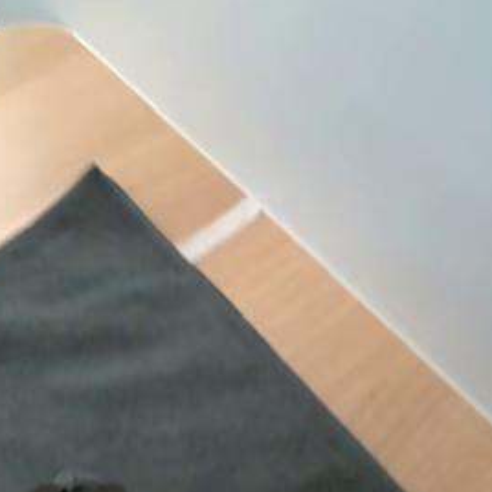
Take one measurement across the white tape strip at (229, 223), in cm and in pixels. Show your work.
Real size ≈ 4.7 cm
Edges: (183, 256), (258, 203)
Apparent size = √((258 - 183)² + (256 - 203)²) = 92 px
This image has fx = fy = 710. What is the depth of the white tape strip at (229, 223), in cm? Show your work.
Distance = focal length × real size / apparent size = 710 × 4.7 / 92 = 36.3 cm
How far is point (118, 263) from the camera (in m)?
0.342
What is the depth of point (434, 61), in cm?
19.7
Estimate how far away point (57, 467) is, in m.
0.297
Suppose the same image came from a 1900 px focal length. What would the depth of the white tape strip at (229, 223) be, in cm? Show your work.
Distance = focal length × real size / apparent size = 1900 × 4.7 / 92 = 97.1 cm
